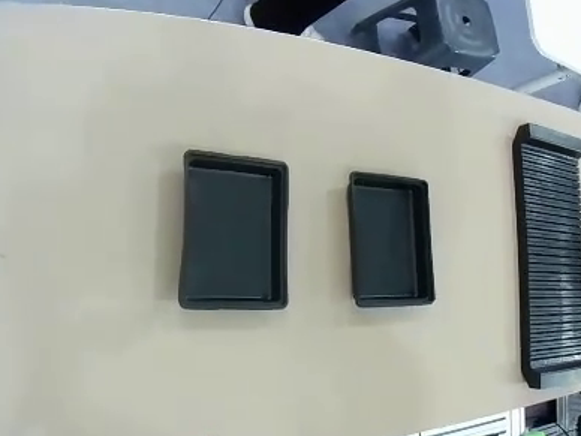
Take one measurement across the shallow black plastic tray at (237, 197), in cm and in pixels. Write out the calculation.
Actual size ≈ 13.0 cm
Edge pixels: (185, 229), (287, 231)
Apparent size = sqrt((287 - 185)^2 + (231 - 229)^2) = 102 px
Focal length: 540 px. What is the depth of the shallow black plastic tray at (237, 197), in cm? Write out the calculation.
Depth = focal length * actual size / apparent size = 540 * 13.0 / 102 = 68.8 cm
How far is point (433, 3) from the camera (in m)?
1.54
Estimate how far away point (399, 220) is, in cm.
81.0
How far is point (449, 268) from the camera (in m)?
0.86
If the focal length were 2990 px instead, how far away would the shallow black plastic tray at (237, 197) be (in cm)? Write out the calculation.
Depth = focal length * actual size / apparent size = 2990 * 13.0 / 102 = 381.1 cm
